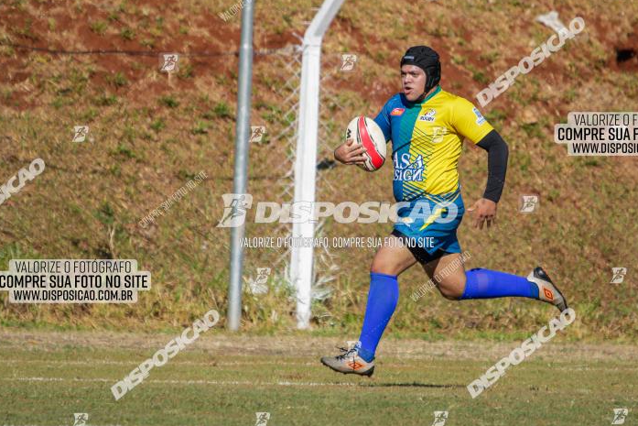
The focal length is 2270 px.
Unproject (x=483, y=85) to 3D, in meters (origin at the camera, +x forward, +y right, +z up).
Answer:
(40.51, 2.94, 2.27)

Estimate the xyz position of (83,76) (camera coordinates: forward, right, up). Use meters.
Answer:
(37.73, -3.90, 2.26)

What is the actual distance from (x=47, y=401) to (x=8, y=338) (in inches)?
333

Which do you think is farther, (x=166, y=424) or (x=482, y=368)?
(x=482, y=368)

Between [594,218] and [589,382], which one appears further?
[594,218]

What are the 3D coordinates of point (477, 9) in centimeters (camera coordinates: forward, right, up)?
(4562, 318, 408)

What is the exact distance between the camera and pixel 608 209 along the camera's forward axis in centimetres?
3379

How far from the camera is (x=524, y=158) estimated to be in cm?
3653

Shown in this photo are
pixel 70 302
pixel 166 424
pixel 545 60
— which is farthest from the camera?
pixel 545 60

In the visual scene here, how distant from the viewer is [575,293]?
1184 inches

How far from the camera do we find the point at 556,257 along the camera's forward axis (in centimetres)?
3180

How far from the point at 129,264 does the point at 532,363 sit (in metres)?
7.62

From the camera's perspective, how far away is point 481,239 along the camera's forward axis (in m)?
31.5

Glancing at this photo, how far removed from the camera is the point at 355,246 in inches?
1202

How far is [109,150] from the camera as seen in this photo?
111 feet

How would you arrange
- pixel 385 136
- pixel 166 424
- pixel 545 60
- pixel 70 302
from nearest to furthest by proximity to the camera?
pixel 166 424
pixel 385 136
pixel 70 302
pixel 545 60

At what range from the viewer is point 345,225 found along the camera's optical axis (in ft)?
104

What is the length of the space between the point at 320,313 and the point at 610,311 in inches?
182

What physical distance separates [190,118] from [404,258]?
2071 cm

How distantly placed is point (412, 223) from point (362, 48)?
25924 mm

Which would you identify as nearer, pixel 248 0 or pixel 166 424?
pixel 166 424

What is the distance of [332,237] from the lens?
30.3m

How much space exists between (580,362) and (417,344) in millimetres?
3033
